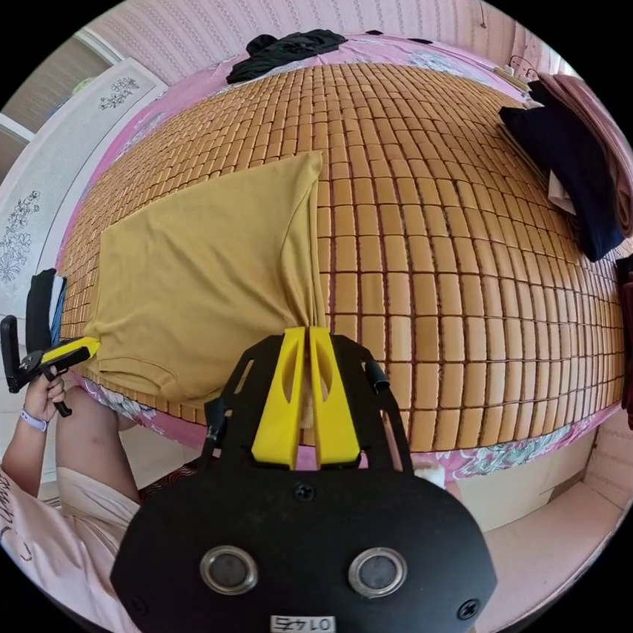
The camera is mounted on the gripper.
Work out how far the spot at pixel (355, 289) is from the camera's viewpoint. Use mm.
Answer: 192 millimetres
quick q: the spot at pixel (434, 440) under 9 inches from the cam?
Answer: yes
